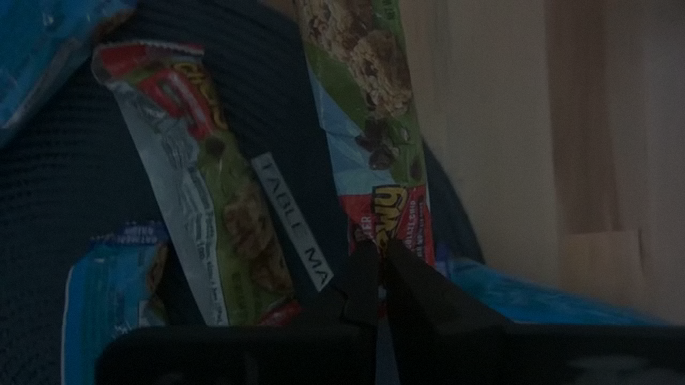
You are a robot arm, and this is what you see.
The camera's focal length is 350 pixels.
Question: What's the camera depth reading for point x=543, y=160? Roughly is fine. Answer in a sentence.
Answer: In this image, the depth of point x=543, y=160 is roughly 149 mm.

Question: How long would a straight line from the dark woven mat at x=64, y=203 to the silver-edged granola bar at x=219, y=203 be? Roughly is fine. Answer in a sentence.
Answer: Between the dark woven mat at x=64, y=203 and the silver-edged granola bar at x=219, y=203, the distance is 74 mm.

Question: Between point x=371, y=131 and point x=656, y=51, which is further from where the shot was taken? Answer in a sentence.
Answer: Out of point x=656, y=51 and point x=371, y=131, the one further from the camera is point x=656, y=51.

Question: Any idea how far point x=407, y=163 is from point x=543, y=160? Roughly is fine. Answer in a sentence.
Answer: Measured in 3D, the distance from point x=407, y=163 to point x=543, y=160 is 80 mm.

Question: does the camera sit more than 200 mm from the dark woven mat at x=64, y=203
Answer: No

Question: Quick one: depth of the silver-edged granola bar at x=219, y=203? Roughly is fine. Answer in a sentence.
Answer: The image puts the silver-edged granola bar at x=219, y=203 at a depth of 123 mm.

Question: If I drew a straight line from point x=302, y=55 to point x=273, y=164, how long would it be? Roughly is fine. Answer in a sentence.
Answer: The straight-line distance between point x=302, y=55 and point x=273, y=164 is 47 mm.

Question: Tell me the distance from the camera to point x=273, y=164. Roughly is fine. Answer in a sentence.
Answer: The z-distance from the camera to point x=273, y=164 is 145 mm.

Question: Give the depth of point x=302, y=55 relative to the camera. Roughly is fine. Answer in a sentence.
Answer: Relative to the camera, point x=302, y=55 sits at a depth of 145 mm.

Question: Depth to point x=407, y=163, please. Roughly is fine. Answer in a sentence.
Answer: The depth of point x=407, y=163 is 107 mm.

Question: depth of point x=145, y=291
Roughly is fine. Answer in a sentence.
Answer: In this image, the depth of point x=145, y=291 is roughly 125 mm.

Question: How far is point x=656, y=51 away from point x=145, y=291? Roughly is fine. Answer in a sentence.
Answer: Point x=656, y=51 and point x=145, y=291 sit about 231 mm from each other.

